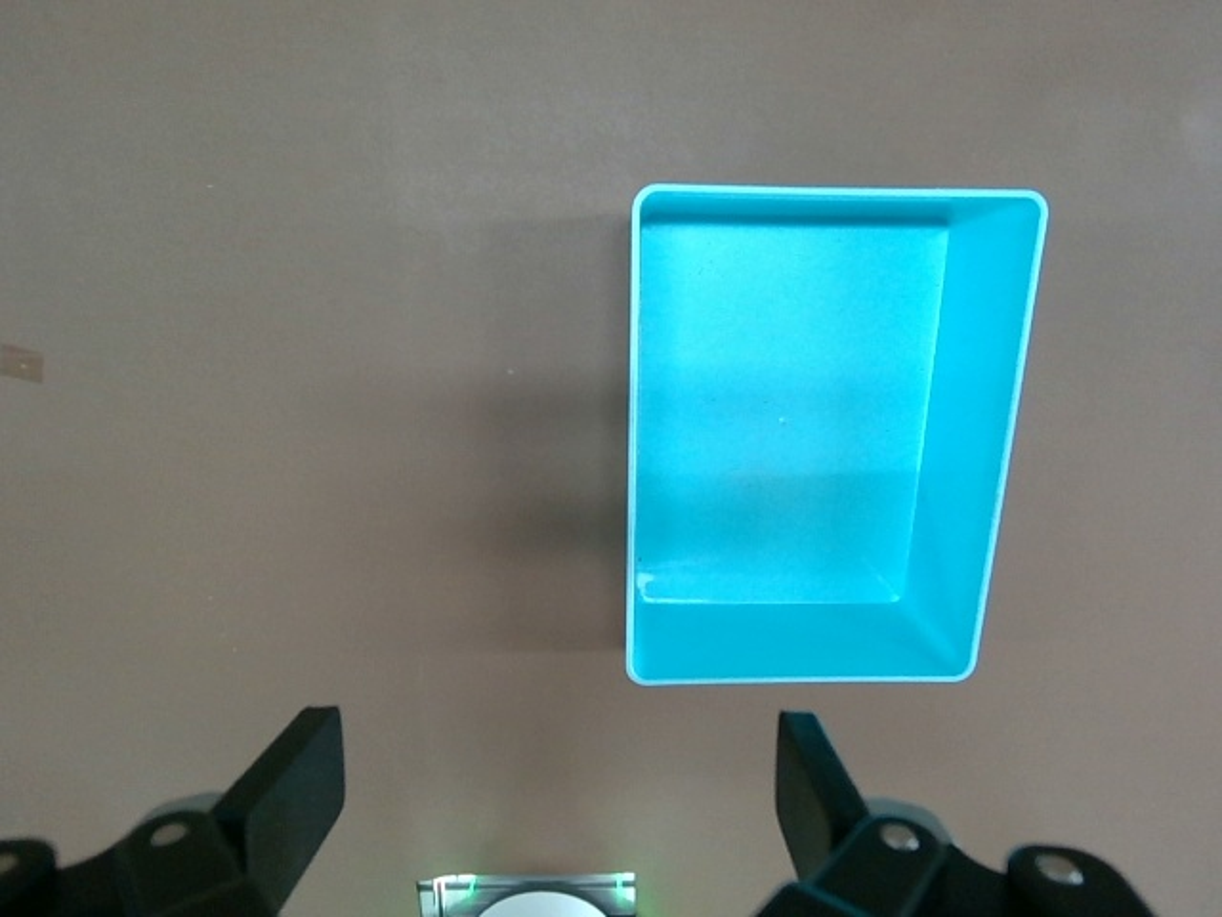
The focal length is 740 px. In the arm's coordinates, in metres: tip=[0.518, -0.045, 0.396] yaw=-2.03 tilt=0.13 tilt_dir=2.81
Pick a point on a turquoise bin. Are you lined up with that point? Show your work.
Turquoise bin: pixel (829, 335)
Spot straight below the gripper: (586, 412)
Error right in the picture ~ 0.179 m
Error up in the picture ~ 0.055 m
Picture right, in the arm's axes = (cos(yaw), sin(yaw)) = (cos(-2.03), sin(-2.03)) = (-0.443, -0.896)
Picture up, in the arm's axes = (-sin(yaw), cos(yaw)) = (0.896, -0.443)
Move = error right * picture right + error up * picture up = 0.179 * (-0.443, -0.896) + 0.055 * (0.896, -0.443) = (-0.030, -0.185) m
New position = tip + move = (0.518, -0.045) + (-0.030, -0.185) = (0.488, -0.230) m
Length of the move = sqrt((-0.030)**2 + (-0.185)**2) = 0.187 m
Lined up (within 0.02 m)? 0.187 >= 0.02, so no
